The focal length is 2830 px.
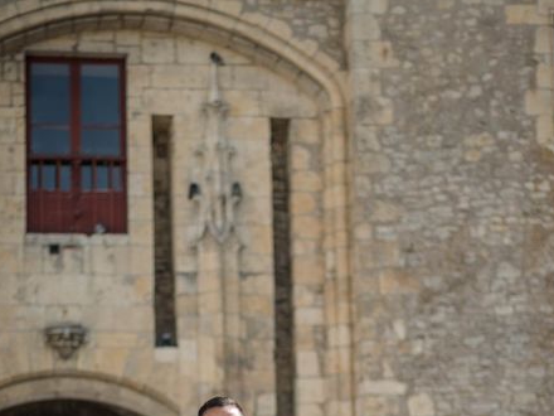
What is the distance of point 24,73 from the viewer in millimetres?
26209

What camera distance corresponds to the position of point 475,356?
25.2 m

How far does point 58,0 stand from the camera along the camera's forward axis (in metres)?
26.0

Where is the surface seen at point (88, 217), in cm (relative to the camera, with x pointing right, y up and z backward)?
(-174, -9, -2612)

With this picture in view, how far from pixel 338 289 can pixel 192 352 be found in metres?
1.47

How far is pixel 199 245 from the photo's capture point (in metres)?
26.0

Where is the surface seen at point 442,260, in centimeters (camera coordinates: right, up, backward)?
(149, -47, -2543)

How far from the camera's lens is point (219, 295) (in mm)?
25859

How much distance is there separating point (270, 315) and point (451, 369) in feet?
6.28

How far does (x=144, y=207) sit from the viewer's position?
26168 mm

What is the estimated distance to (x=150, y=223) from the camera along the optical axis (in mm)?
26126

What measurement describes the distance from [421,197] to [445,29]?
1.63 m

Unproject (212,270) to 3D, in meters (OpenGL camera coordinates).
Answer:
(-0.59, -0.57, -25.90)

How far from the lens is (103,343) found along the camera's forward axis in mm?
25740

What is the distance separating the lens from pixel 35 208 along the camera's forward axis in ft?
85.5

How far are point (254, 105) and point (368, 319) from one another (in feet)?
8.29

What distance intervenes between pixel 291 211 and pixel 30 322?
272 cm

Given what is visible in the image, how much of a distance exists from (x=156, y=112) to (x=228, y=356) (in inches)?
94.4
